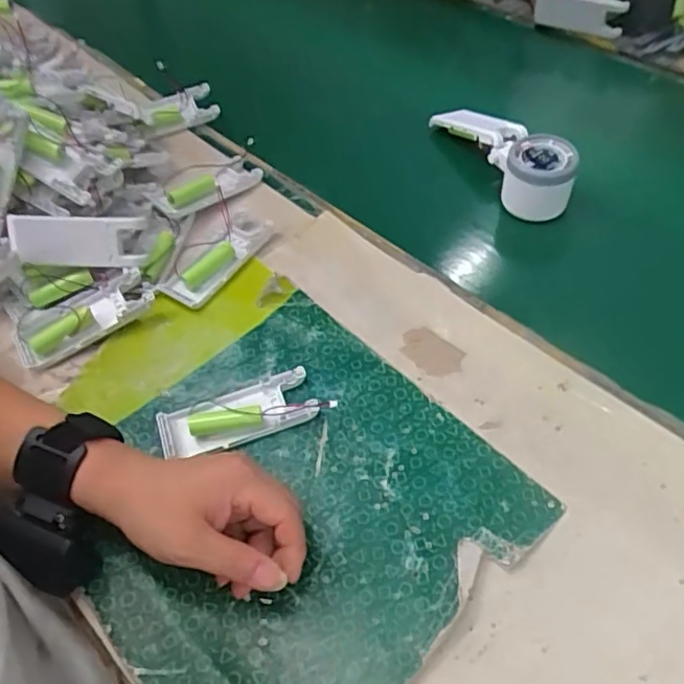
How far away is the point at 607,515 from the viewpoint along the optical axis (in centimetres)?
38.2

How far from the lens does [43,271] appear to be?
1.649 ft

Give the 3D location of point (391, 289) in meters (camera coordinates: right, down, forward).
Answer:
(0.040, -0.042, 0.508)

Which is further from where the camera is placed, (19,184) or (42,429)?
(19,184)

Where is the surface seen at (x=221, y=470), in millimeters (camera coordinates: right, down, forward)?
(-67, 71, 349)

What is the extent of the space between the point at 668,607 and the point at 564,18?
2.294ft

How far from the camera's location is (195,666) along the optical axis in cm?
34.2

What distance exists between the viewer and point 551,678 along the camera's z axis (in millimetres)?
331

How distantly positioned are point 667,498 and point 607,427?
0.184 ft

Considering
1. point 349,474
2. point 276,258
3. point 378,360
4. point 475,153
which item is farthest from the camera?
point 475,153

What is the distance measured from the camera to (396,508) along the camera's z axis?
1.294 ft

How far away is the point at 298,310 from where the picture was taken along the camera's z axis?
498mm

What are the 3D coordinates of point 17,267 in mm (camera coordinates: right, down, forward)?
(-256, -59, 498)

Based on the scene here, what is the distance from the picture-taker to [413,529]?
0.385m

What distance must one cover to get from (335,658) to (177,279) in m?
0.311

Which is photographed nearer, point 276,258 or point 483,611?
point 483,611

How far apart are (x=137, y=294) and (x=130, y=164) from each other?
0.514 feet

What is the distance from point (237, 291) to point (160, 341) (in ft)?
0.241

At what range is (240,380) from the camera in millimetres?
462

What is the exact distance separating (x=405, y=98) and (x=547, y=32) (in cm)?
49.4

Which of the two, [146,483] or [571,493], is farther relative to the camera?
[571,493]

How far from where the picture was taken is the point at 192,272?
52.6cm

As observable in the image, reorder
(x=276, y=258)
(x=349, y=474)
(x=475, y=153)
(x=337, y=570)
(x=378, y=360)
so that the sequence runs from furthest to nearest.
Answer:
1. (x=475, y=153)
2. (x=276, y=258)
3. (x=378, y=360)
4. (x=349, y=474)
5. (x=337, y=570)
